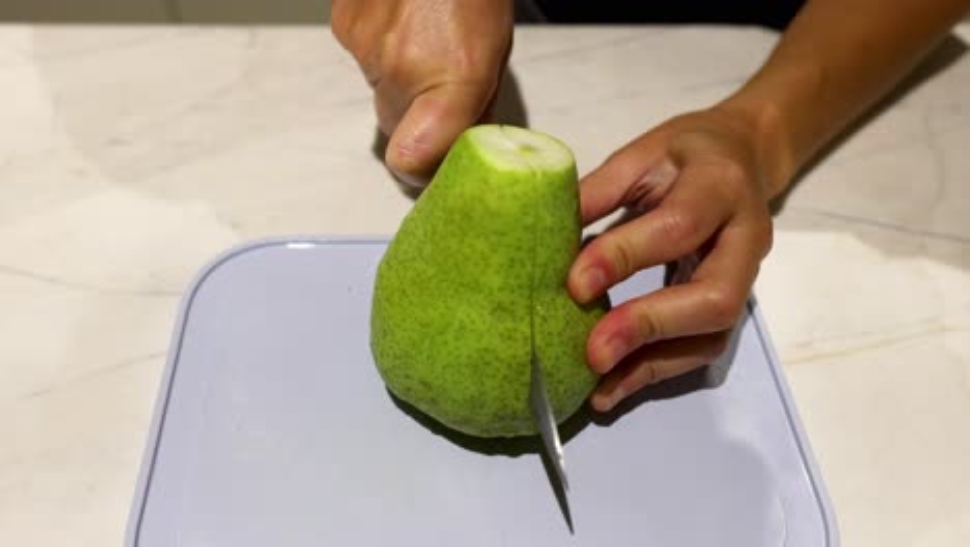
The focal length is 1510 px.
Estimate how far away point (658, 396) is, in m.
0.67
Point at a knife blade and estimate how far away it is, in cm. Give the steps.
Location: (546, 419)
Edge pixels: (533, 334), (564, 492)
Apparent size = √((564 − 533)² + (492 − 334)²) = 161 px
Real size ≈ 6.3 cm
Depth = focal length × real size / apparent size = 1510 × 6.3 / 161 = 59.1 cm
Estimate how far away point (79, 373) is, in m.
0.67
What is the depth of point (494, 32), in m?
0.69
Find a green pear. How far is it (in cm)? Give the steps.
Location: (488, 286)
Edge pixels: (467, 432), (508, 129)
Apparent size = √((508 − 467)² + (432 − 129)²) = 306 px
Real size ≈ 12.0 cm
Depth = focal length × real size / apparent size = 1510 × 12.0 / 306 = 59.2 cm
